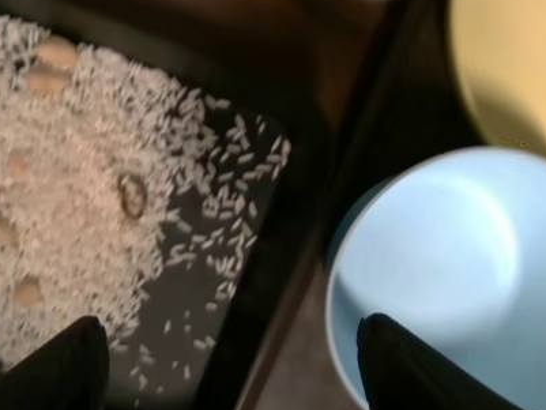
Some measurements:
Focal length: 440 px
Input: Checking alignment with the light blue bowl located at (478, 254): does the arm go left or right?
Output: right
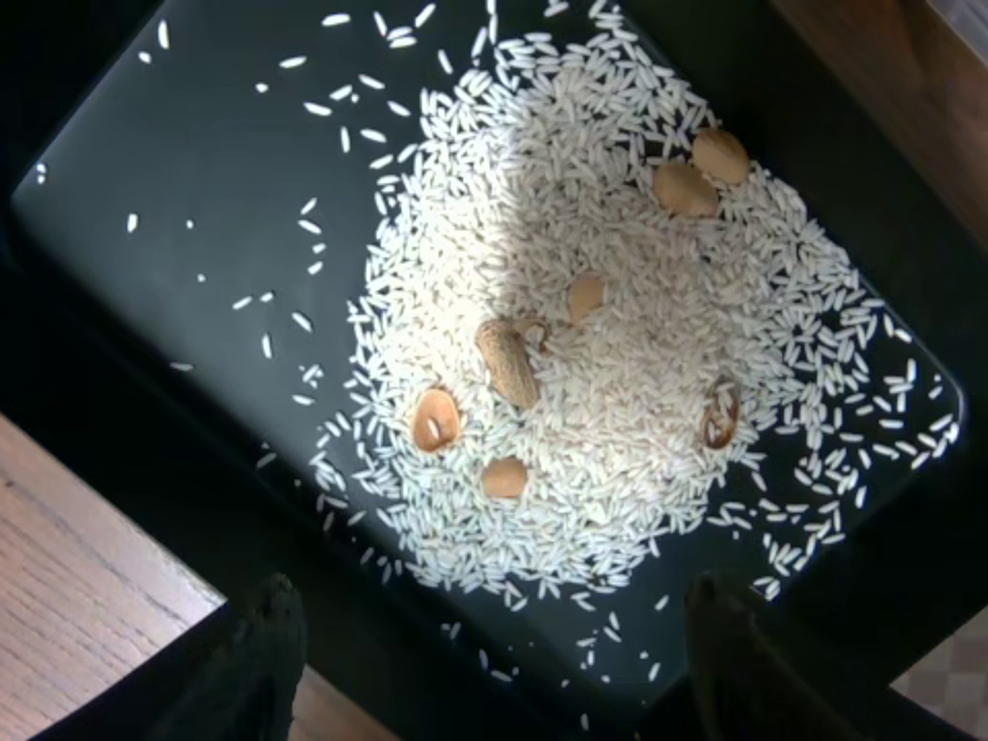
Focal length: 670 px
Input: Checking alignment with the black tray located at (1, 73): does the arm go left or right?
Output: left
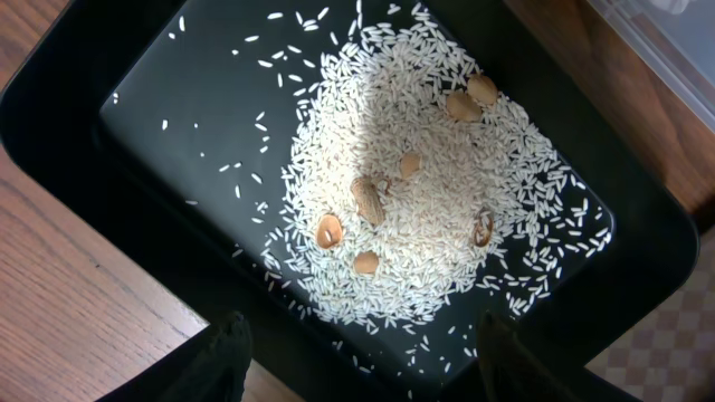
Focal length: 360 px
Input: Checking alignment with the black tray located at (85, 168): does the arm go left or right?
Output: left
